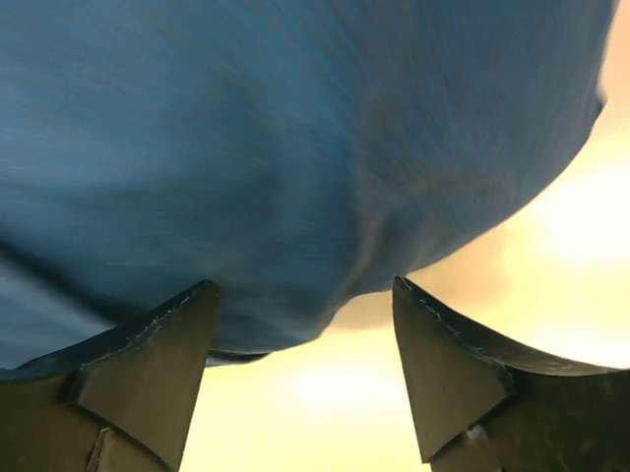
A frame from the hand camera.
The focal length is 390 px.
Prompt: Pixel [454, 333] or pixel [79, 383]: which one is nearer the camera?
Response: Pixel [79, 383], by the look of it.

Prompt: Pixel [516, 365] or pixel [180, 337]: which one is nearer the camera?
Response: Pixel [516, 365], by the look of it.

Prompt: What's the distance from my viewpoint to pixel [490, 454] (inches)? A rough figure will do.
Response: About 3 inches from the camera.

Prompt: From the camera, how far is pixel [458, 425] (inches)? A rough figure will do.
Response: Estimated at 3 inches.

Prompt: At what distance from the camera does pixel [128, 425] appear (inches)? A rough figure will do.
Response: It's 3 inches away.

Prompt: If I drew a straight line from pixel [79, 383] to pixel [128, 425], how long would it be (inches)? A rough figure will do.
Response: It's about 1 inch.

